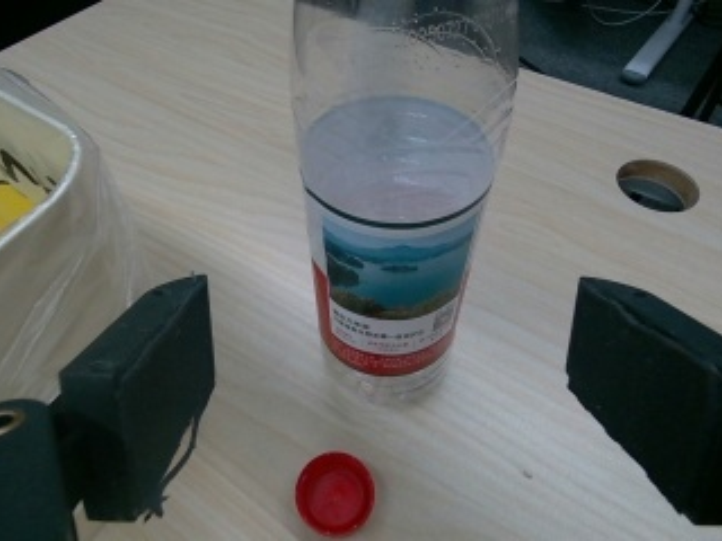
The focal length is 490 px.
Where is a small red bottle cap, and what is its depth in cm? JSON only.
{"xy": [335, 481], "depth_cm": 21.4}
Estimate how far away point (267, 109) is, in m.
0.385
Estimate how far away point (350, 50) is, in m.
0.115
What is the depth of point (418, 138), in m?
0.122
